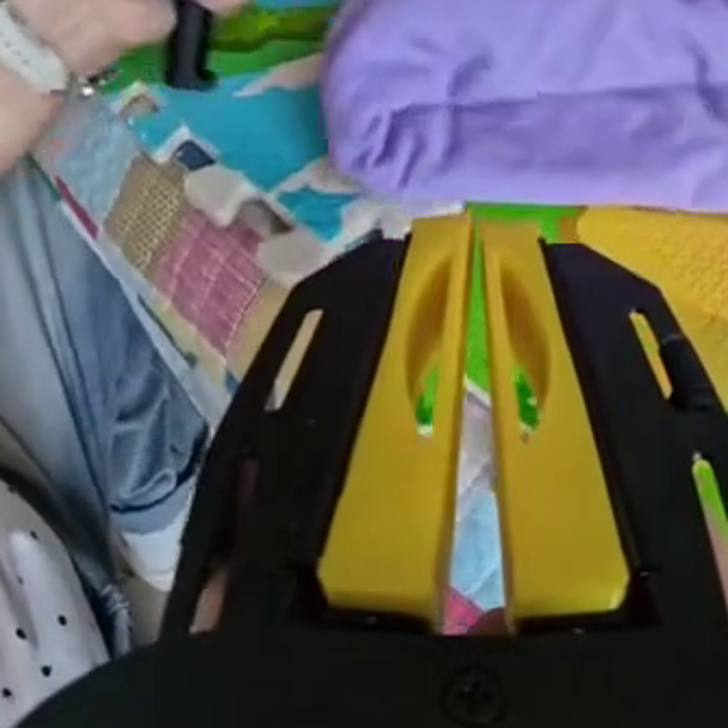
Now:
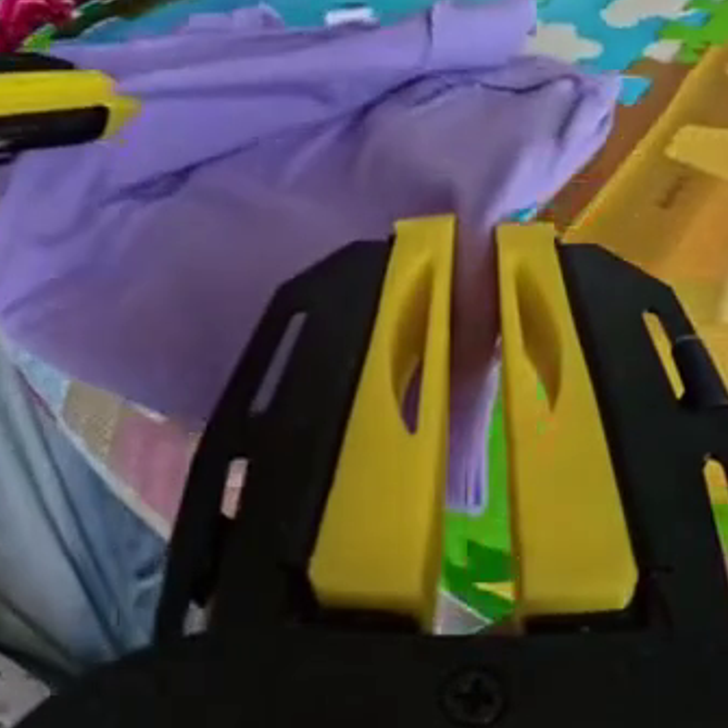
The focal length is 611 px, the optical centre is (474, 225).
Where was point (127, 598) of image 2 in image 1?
[107, 435]
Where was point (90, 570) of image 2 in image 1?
[79, 398]
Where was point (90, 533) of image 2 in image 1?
[83, 362]
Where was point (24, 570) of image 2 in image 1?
[17, 387]
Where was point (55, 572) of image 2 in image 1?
[46, 393]
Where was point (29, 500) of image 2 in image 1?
[35, 317]
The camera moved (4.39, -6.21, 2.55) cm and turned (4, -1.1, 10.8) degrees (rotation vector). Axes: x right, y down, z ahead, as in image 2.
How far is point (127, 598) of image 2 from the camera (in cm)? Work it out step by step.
Match in image 1: (107, 435)
Lens distortion: too large to triangulate
Estimated depth ≈ 50.6 cm
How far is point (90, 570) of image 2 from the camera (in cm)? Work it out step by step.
Match in image 1: (79, 398)
Lens distortion: too large to triangulate
Estimated depth ≈ 45.9 cm
